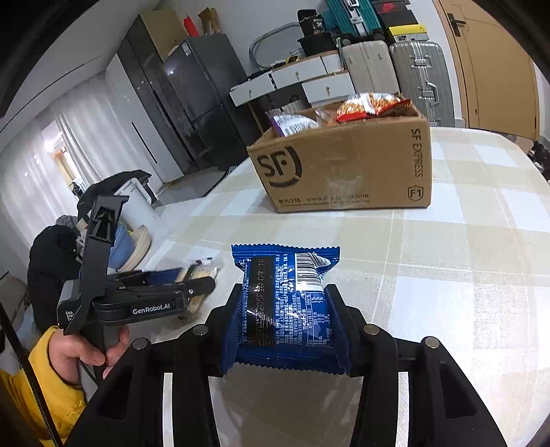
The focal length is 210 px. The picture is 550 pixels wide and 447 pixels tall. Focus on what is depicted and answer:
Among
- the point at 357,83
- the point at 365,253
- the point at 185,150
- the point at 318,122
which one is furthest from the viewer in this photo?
the point at 185,150

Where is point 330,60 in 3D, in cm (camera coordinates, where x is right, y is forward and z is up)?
(30.7, 100.9, 119.2)

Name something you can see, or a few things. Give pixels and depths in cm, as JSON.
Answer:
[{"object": "open SF carton", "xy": [344, 165], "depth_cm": 20.4}, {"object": "glossy blue snack pack", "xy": [287, 303], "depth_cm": 9.9}]

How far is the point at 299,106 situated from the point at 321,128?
157.3cm

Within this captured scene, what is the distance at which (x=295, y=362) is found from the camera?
8.6cm

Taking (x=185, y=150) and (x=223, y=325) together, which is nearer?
(x=223, y=325)

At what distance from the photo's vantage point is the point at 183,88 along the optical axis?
153.9 cm

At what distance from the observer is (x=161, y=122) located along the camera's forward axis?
205.1 cm

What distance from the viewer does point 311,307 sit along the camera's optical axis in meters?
0.098

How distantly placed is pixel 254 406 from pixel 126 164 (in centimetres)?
365.4

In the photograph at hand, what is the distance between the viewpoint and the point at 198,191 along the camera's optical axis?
2.092m

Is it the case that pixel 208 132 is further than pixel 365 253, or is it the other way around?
pixel 208 132

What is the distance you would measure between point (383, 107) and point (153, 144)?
326.5 centimetres

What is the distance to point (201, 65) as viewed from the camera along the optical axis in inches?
50.60

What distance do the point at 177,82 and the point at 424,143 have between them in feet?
7.679

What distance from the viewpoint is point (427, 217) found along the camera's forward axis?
188 mm

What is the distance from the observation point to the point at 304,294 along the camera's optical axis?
0.337 feet

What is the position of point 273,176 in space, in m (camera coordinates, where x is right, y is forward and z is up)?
(-0.014, 0.251, 0.076)
